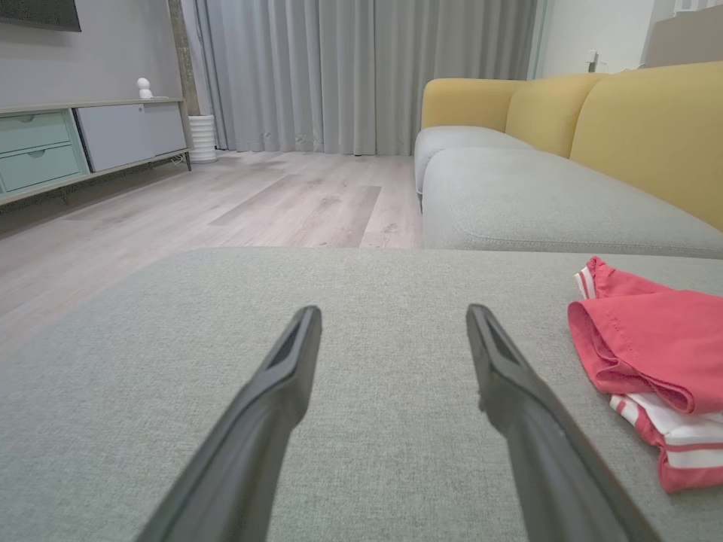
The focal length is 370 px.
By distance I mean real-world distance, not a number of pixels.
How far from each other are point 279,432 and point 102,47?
317.3 centimetres

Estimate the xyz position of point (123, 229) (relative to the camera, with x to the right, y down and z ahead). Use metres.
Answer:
(-1.039, -0.179, 1.684)

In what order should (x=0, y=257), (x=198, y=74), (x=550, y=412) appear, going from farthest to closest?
1. (x=198, y=74)
2. (x=0, y=257)
3. (x=550, y=412)

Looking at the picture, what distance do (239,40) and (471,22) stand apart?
2067mm

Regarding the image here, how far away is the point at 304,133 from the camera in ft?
12.116

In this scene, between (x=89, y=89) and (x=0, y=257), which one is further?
(x=89, y=89)

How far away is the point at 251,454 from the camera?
64 mm

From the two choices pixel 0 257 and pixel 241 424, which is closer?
pixel 241 424

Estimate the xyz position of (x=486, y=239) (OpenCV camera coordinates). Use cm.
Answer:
(22.0, -5.7, 63.5)

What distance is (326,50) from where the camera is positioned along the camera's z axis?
3.360 m

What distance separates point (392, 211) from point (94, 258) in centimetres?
128.5

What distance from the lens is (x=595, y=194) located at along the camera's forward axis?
760mm

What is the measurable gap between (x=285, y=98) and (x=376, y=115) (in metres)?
0.869

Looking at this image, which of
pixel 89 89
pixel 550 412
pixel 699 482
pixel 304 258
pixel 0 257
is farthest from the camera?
pixel 89 89

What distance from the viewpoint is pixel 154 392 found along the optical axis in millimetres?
252

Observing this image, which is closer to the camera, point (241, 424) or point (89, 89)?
point (241, 424)

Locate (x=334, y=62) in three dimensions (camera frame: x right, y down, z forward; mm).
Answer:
(-235, -1883, 3388)

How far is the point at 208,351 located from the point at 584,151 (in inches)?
61.34

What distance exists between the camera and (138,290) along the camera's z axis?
39.9 centimetres

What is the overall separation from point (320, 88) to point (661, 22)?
107.65 inches

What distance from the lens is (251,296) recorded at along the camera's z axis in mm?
364

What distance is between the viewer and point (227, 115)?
146.02 inches

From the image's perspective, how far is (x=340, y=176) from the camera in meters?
2.689
